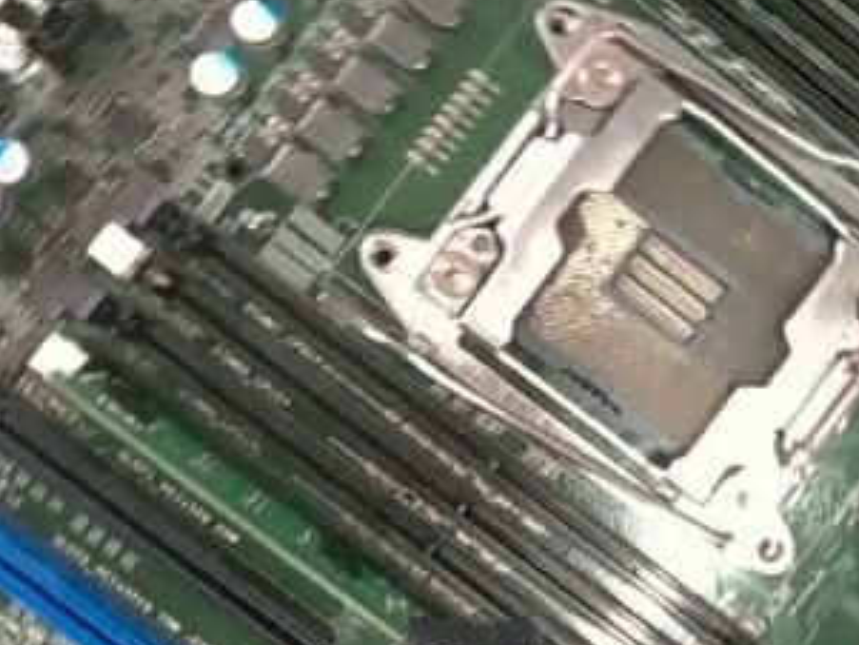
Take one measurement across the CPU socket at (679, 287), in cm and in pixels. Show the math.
True size ≈ 8.4 cm
Edges: (491, 162), (855, 404)
Size in pixels = sqrt((855 - 491)^2 + (404 - 162)^2) = 437 px
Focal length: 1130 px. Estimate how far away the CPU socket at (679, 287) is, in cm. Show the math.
Depth = focal length * true size / size in pixels = 1130 * 8.4 / 437 = 21.7 cm
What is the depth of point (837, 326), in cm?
21.6
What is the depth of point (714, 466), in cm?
21.6
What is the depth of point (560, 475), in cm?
22.0
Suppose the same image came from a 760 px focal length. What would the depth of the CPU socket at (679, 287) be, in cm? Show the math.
Depth = focal length * true size / size in pixels = 760 * 8.4 / 437 = 14.6 cm
